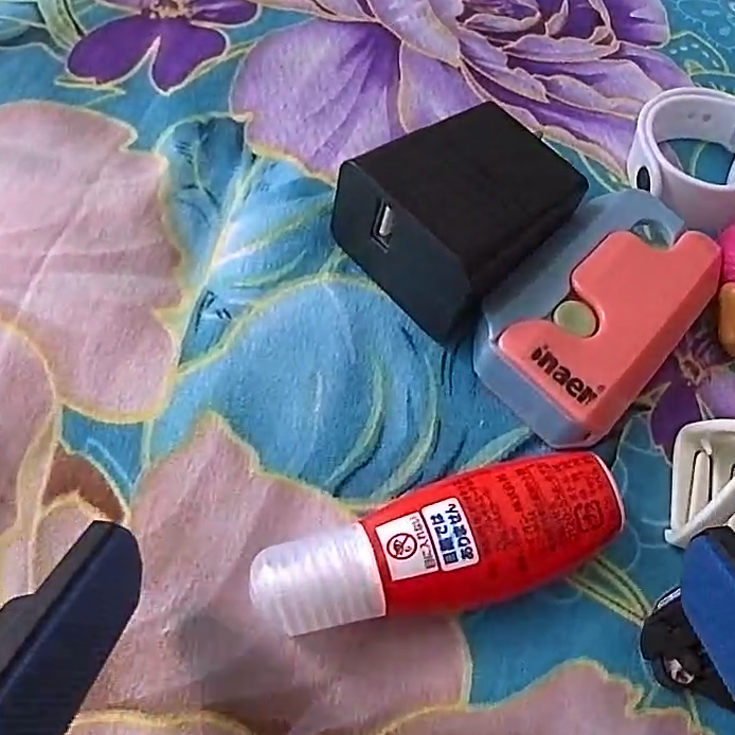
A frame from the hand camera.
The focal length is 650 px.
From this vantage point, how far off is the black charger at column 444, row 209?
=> Approximately 14.1 centimeters
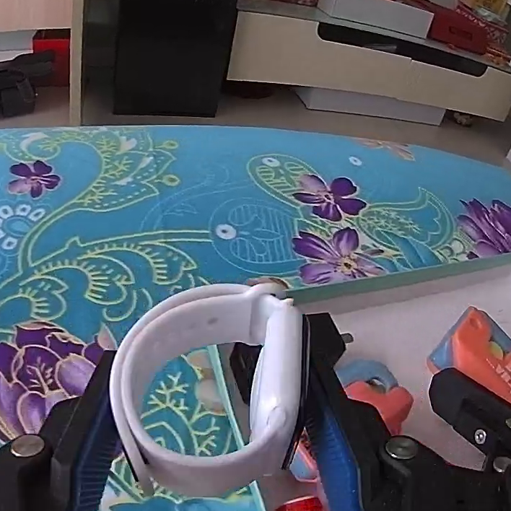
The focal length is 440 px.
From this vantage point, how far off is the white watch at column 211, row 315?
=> Approximately 11.7 centimeters
